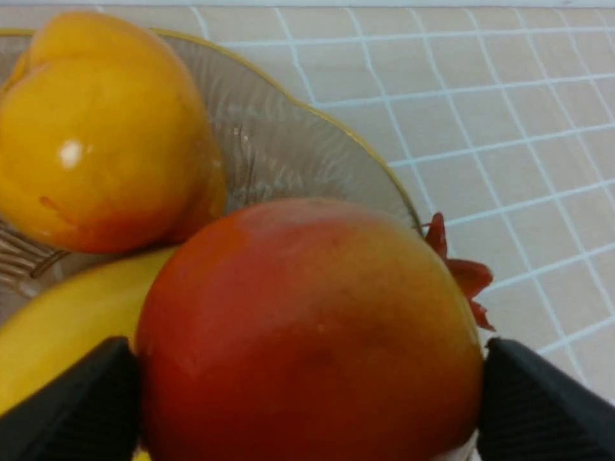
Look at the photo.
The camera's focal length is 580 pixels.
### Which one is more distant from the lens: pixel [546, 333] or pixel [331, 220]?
pixel [546, 333]

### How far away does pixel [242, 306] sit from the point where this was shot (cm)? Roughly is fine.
10

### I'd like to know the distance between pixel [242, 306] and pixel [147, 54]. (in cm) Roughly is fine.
12

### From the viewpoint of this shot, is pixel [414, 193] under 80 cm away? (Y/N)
Y

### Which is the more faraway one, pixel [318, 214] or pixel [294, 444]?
pixel [318, 214]

